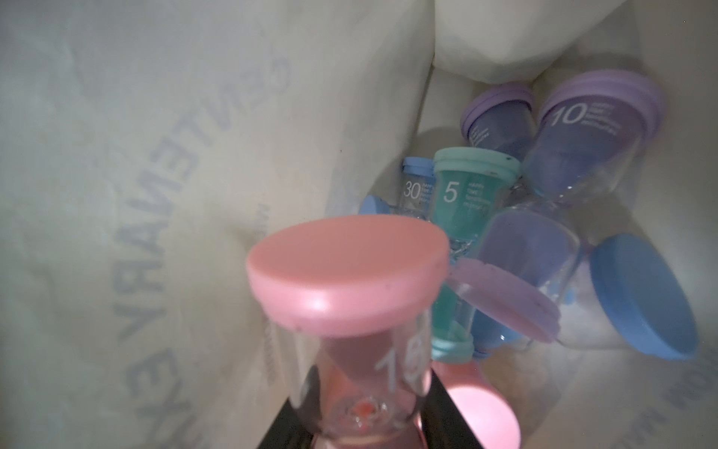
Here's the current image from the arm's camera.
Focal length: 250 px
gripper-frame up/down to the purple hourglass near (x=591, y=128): 7.6 cm up
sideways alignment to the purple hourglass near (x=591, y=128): 9.7 cm to the right
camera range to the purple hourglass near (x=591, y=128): 10.7 cm
